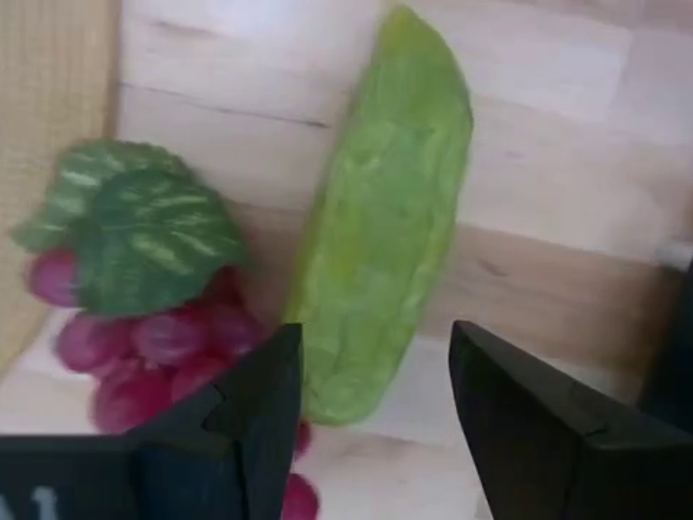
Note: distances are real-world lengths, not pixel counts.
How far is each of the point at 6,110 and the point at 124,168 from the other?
0.048m

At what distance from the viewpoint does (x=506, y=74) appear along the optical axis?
0.156 metres

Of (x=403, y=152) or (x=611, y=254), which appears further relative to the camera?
(x=611, y=254)

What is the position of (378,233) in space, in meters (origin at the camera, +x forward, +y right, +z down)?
(0.132, 0.009, -0.008)

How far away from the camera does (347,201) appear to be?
5.06 inches

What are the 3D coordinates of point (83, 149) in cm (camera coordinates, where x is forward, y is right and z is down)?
(14.7, -8.5, -3.6)

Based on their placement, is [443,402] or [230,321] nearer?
[230,321]

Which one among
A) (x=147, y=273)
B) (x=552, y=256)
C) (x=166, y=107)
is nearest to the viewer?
(x=147, y=273)

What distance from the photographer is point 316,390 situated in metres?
0.139

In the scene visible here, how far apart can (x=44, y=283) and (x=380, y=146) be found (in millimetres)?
104

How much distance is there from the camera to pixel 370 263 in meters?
0.133

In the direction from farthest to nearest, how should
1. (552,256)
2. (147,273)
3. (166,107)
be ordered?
(552,256), (166,107), (147,273)

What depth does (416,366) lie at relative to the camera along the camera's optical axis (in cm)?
17.8

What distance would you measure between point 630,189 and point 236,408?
0.162 m

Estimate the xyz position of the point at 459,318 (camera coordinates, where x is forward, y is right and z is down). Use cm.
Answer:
(17.4, 4.2, 2.2)

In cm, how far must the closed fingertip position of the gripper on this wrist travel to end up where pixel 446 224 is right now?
4.6

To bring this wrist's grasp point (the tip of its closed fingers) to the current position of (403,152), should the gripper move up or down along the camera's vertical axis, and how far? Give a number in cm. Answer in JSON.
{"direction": "up", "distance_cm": 4.8}

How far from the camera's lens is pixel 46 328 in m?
0.165

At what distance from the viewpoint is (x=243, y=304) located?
15.9 centimetres

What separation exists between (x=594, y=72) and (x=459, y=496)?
169 millimetres

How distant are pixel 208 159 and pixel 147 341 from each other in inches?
2.51

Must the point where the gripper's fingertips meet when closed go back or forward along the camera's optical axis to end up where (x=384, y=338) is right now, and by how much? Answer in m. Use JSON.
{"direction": "forward", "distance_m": 0.030}

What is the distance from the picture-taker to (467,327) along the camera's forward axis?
0.331ft

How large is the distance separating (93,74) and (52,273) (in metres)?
0.066

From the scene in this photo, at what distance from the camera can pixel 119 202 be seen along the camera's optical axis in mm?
134

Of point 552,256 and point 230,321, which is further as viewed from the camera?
point 552,256

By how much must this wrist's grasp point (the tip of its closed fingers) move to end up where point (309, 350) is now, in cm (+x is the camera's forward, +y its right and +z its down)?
(2.6, -1.8, 0.8)
